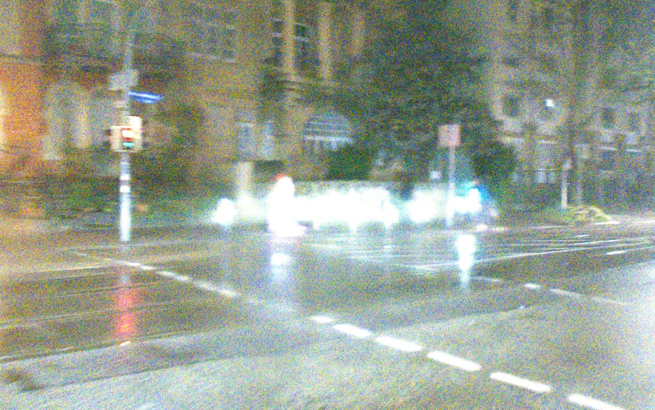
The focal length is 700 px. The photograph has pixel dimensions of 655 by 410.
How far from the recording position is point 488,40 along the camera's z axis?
41504 millimetres

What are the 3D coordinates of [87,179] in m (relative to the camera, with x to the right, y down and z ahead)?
(-8.03, -0.81, 23.62)

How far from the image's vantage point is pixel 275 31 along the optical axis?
3137cm

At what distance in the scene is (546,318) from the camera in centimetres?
781

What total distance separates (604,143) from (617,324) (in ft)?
151

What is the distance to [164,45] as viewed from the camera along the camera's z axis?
84.0 feet

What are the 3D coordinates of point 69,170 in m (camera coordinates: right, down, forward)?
(-8.43, -1.07, 23.10)

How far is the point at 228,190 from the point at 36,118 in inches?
289

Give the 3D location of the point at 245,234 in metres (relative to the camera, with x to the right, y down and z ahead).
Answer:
(-2.32, 0.79, 19.85)

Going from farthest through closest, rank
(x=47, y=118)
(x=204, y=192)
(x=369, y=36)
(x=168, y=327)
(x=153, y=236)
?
1. (x=369, y=36)
2. (x=47, y=118)
3. (x=204, y=192)
4. (x=153, y=236)
5. (x=168, y=327)

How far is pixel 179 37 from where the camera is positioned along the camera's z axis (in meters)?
28.1

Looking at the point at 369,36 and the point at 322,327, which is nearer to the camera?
the point at 322,327

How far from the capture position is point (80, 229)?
19.8 meters

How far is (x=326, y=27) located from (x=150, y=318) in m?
24.9

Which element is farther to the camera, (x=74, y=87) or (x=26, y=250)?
(x=74, y=87)

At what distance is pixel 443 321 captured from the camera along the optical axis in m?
7.55

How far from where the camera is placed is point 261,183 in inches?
933

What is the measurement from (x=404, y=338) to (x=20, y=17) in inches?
860

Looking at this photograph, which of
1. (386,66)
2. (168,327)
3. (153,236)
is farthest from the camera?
(386,66)

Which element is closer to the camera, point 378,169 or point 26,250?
point 26,250

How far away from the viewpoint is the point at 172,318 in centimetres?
748

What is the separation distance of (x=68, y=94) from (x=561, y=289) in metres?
18.6

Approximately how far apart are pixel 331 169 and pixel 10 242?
1470 centimetres
